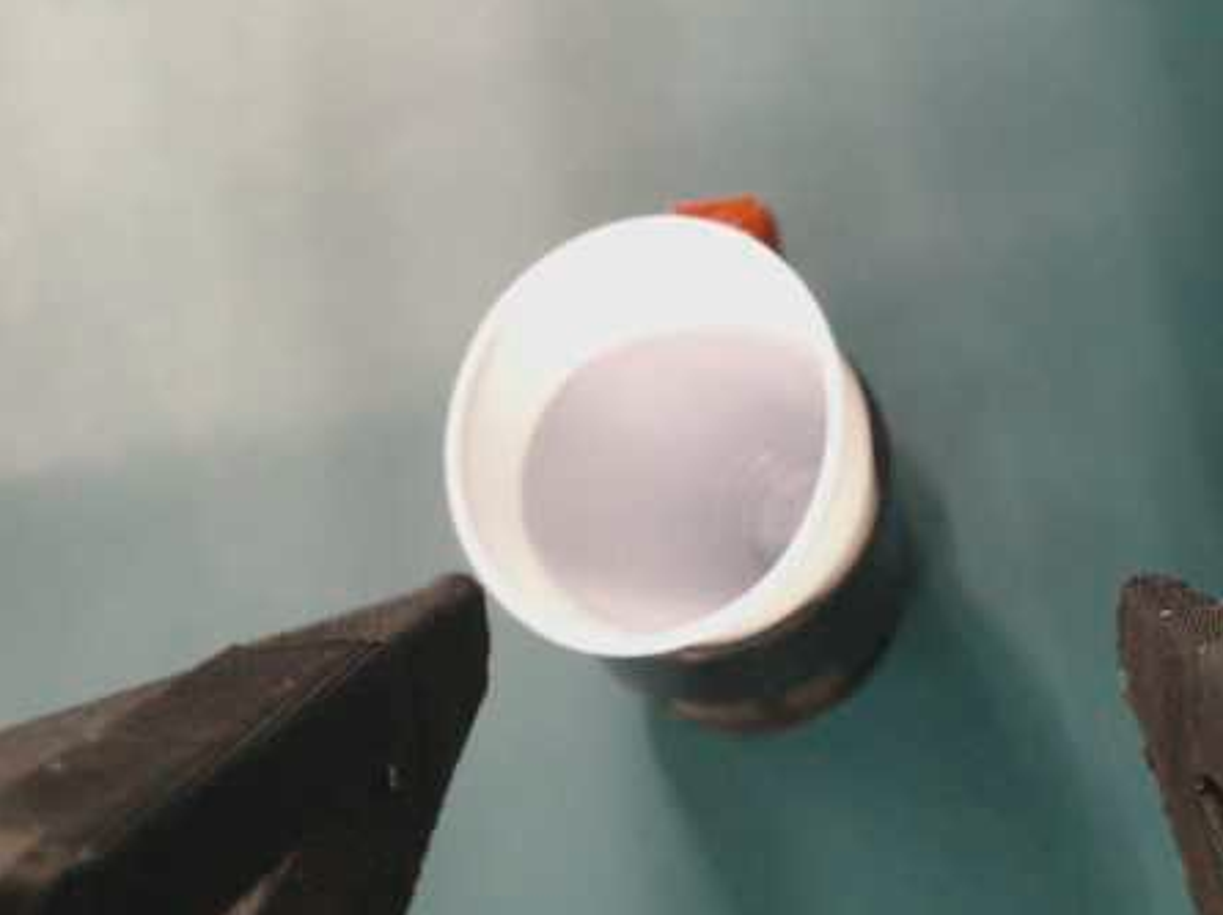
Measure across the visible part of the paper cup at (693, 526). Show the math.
True size ≈ 10.9 cm
Edge pixels: (549, 254), (797, 720)
Size in the image = √((797 - 549)² + (720 - 254)²) = 528 px
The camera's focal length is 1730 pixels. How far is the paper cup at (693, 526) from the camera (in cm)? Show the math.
Distance from the camera = focal length × true size / size in the image = 1730 × 10.9 / 528 = 35.7 cm
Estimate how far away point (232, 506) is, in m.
0.40
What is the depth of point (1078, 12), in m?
0.43
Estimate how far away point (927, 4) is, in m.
0.43
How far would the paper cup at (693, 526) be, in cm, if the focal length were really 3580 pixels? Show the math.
Distance from the camera = focal length × true size / size in the image = 3580 × 10.9 / 528 = 73.9 cm
